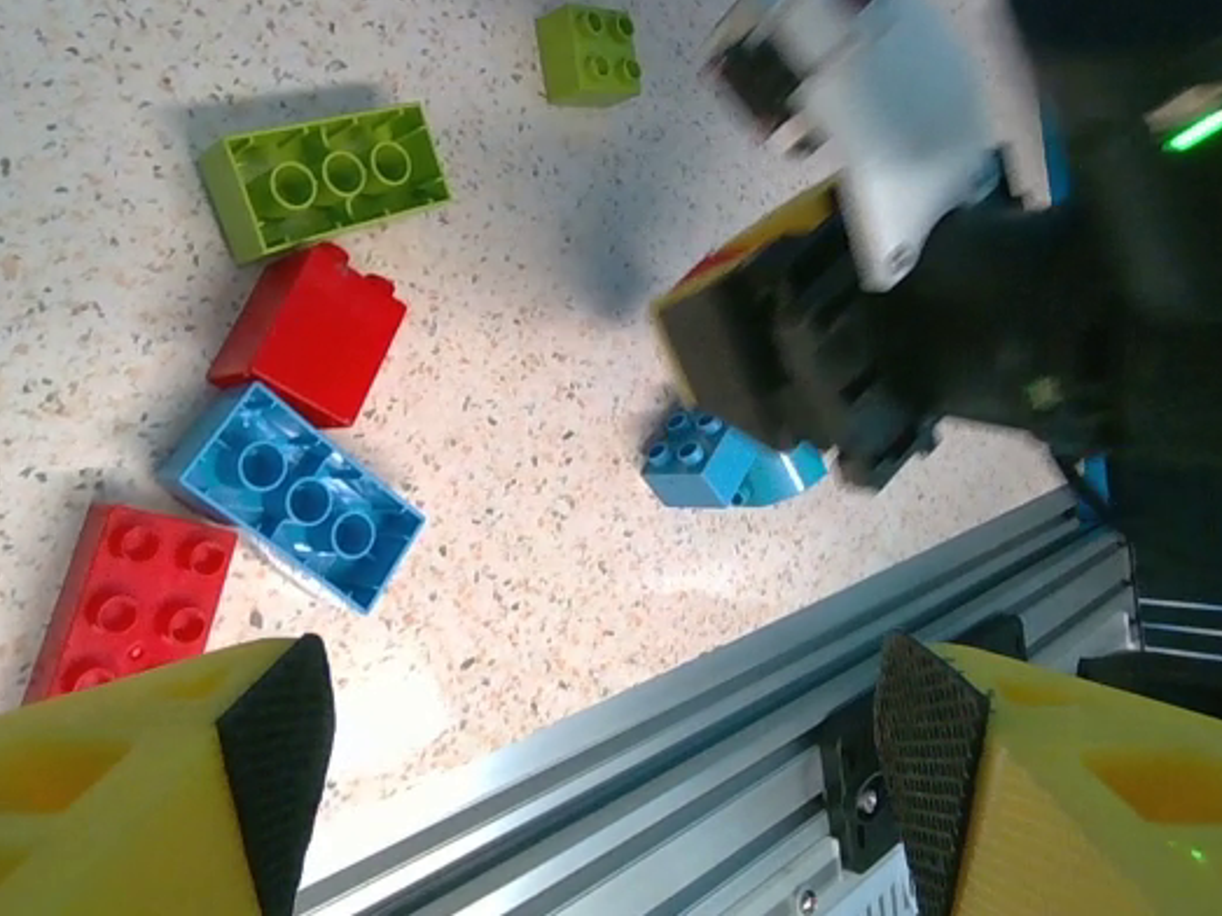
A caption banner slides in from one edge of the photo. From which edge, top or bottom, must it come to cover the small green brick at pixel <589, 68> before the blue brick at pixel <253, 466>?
top

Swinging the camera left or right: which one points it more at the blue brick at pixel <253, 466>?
left

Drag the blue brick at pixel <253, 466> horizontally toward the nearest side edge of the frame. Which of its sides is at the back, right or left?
right

